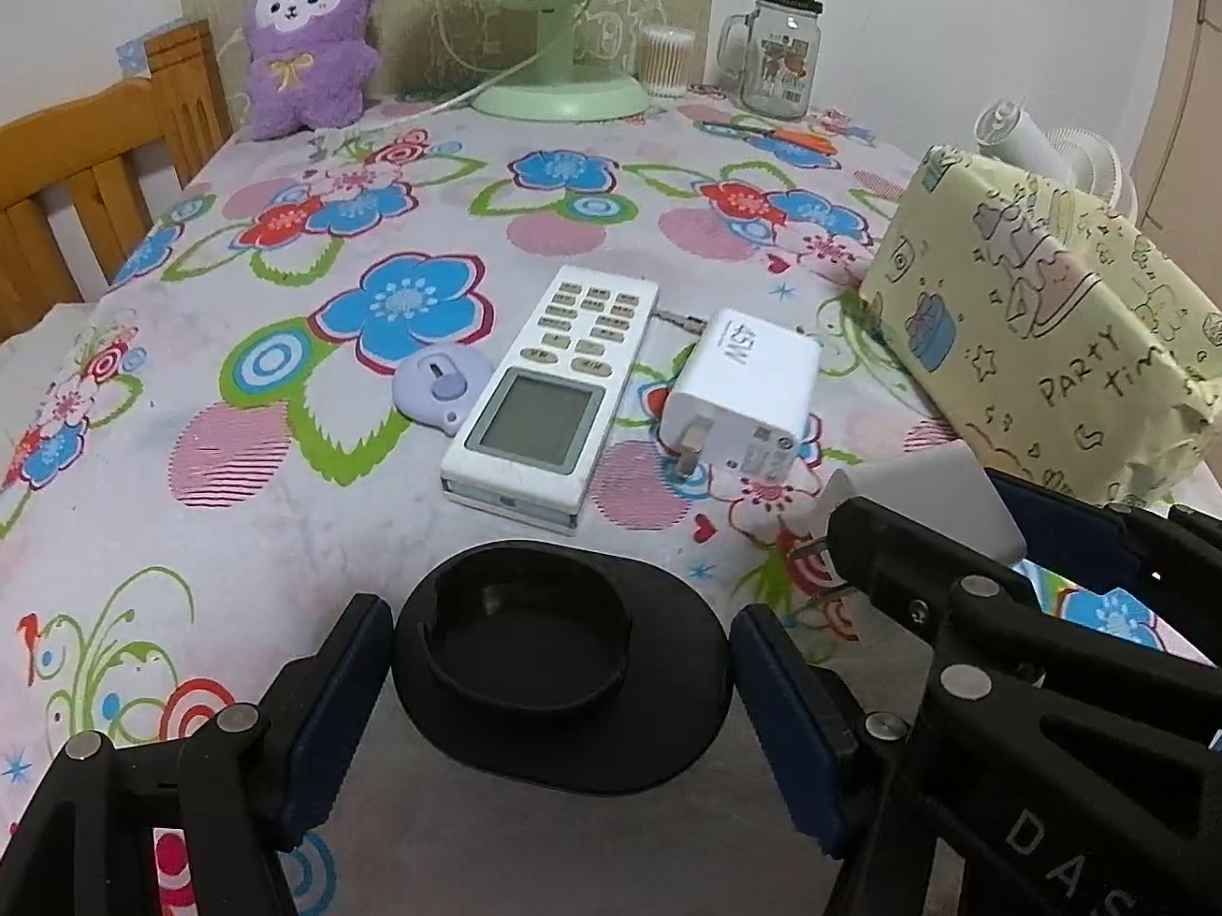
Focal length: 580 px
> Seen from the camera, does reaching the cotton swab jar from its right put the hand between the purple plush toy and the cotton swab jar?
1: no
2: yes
1
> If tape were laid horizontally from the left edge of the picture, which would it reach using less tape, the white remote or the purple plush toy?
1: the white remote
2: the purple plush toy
2
